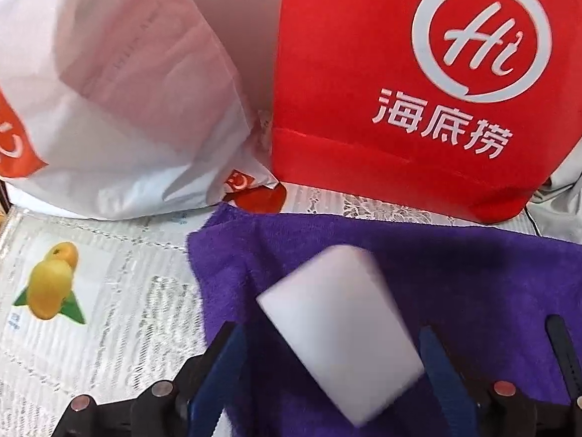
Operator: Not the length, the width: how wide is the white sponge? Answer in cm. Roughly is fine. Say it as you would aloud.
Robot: five centimetres
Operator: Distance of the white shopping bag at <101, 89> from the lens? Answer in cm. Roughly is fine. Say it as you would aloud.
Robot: nine centimetres
